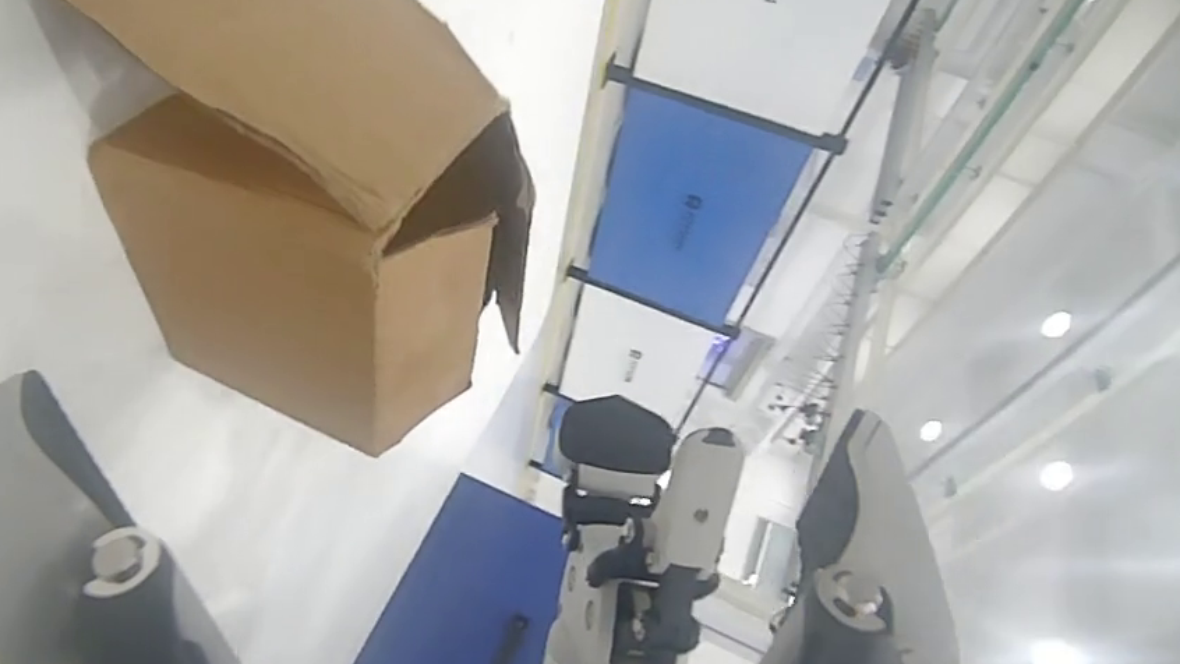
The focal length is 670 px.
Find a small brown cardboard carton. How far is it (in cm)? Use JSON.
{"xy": [320, 216], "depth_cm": 15.0}
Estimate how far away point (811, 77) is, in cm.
285.4
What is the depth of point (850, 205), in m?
5.613
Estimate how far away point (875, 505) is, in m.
0.099
